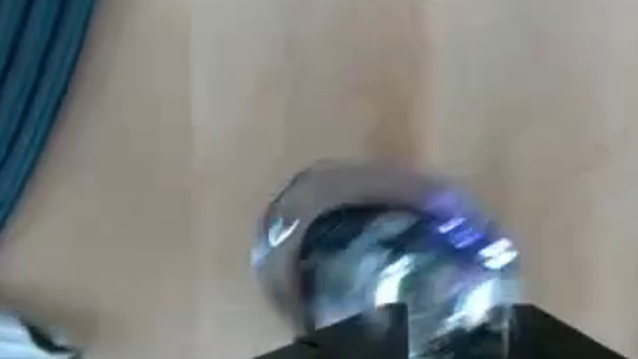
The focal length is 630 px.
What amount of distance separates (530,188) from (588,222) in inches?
0.66

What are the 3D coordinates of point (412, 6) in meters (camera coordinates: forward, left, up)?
(0.124, -0.019, 0.034)

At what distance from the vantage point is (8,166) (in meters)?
0.122

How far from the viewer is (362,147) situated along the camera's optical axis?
0.419ft

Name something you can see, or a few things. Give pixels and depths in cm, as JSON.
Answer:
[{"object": "shiny spoon", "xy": [379, 267], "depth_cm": 11.5}]

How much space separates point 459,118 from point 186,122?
0.054 m

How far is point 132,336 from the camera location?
0.430 feet

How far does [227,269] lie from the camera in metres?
0.130

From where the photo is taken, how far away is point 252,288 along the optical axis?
131 mm

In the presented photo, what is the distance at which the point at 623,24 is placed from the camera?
0.416ft

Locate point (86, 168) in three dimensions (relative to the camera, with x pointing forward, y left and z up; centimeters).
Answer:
(12.5, 4.3, 0.2)

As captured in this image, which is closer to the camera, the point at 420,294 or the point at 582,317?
the point at 420,294

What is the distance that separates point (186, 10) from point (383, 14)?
3.6cm

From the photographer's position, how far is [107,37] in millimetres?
121

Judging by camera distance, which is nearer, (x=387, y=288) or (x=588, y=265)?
(x=387, y=288)

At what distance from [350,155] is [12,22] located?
6.4cm

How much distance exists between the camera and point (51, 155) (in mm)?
123
